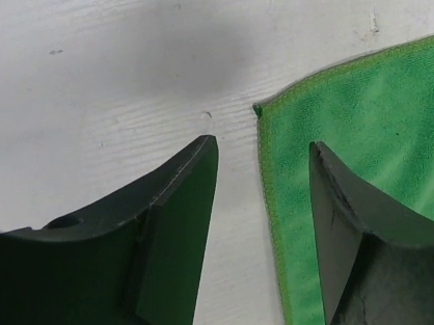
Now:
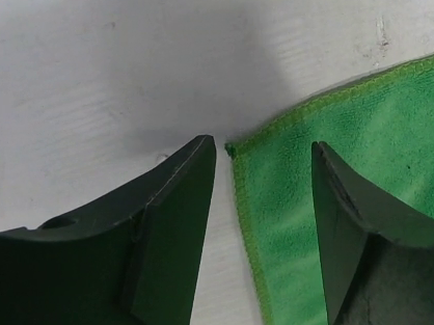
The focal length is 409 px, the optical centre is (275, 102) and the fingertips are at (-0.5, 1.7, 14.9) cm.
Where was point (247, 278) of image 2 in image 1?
[265, 231]
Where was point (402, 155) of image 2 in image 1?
[392, 123]
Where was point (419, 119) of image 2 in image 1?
[404, 93]
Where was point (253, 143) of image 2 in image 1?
[275, 105]
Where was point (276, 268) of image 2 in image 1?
[290, 220]
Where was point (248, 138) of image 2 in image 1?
[272, 101]
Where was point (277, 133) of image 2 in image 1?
[294, 98]
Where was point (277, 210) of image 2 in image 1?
[293, 164]
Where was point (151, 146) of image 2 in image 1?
[198, 104]
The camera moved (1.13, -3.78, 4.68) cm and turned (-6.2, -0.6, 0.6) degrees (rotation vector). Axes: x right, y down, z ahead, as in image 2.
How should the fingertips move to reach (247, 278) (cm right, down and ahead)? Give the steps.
In image 1: (265, 231)
Lens distortion: small
Corrected for the turn = (265, 231) rotated by (6.2, 0.6, -0.6) degrees = (271, 184)
Shift in y = 184 - 278 = -94 px
Pixels from centre = 184 - 102 = 82 px
Depth = (focal length * move down - pixels from centre * move ahead) / shift = (409 * (-3.78) - 82 * 4.68) / (-94) = (-1546.02 - 383.76) / (-94) = -1929.78 / (-94) = 20.5 cm
Right of the camera = (x - centre x) * depth / focal length = (247 - 275) * 20.5 / 409 = -1.4 cm
Down from the camera = (y - centre y) * depth / focal length = (278 - 102) * 20.5 / 409 = 8.8 cm
From the fingertips = (right, down, depth) - fingertips = (-1.4, 8.8, 20.5) - (-0.5, 1.7, 14.9) = (-0.9, 7.1, 5.6) cm
Between the fingers? no
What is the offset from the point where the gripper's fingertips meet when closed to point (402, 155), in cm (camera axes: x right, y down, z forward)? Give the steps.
In image 1: (392, 123)
Lens distortion: small
Corrected for the turn = (392, 123) rotated by (6.2, 0.6, -0.6) degrees = (397, 77)
Shift in y = 77 - 155 = -78 px
Pixels from centre = 77 - 102 = -25 px
Depth = (focal length * move down - pixels from centre * move ahead) / shift = (409 * (-3.78) - (-25) * 4.68) / (-78) = (-1546.02 - (-117)) / (-78) = -1429.02 / (-78) = 18.3 cm
Right of the camera = (x - centre x) * depth / focal length = (402 - 275) * 18.3 / 409 = 5.7 cm
Down from the camera = (y - centre y) * depth / focal length = (155 - 102) * 18.3 / 409 = 2.4 cm
From the fingertips = (right, down, depth) - fingertips = (5.7, 2.4, 18.3) - (-0.5, 1.7, 14.9) = (6.2, 0.7, 3.4) cm
Between the fingers? no
